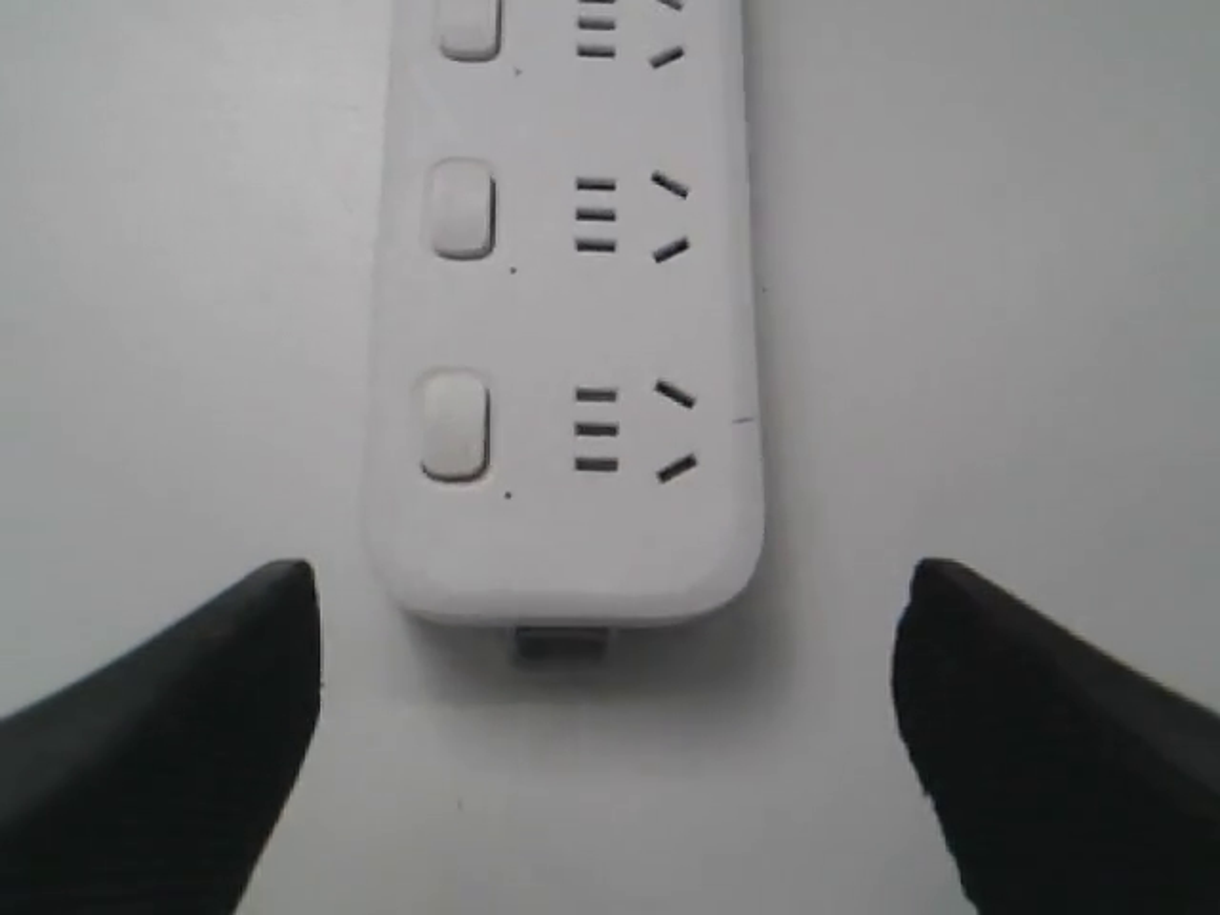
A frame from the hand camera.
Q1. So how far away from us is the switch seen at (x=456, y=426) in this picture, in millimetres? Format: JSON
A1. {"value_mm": 168}

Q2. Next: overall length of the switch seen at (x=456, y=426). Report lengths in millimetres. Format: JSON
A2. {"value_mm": 20}

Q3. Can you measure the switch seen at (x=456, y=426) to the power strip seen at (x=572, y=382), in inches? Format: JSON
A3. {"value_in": 0.9}

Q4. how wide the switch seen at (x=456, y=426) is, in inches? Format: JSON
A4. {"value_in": 0.5}

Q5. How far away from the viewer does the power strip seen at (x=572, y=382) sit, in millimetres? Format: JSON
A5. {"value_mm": 172}

